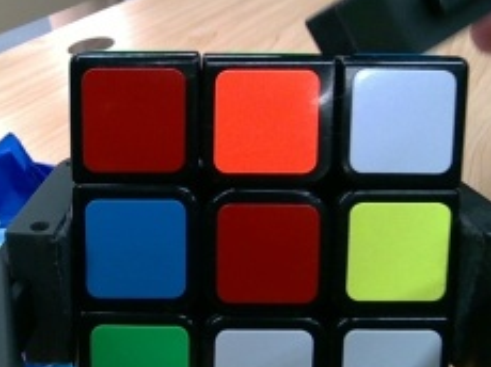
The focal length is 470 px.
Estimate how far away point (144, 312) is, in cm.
7.5
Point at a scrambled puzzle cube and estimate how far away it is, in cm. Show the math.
Position in the image: (267, 163)
Edge pixels: (72, 237), (454, 244)
Apparent span = sqrt((454 - 72)^2 + (244 - 237)^2) = 382 px
Physical span: about 6.1 cm
Distance = focal length * physical span / apparent span = 470 * 6.1 / 382 = 7.5 cm
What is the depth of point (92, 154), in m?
0.073
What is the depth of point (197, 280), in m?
0.074
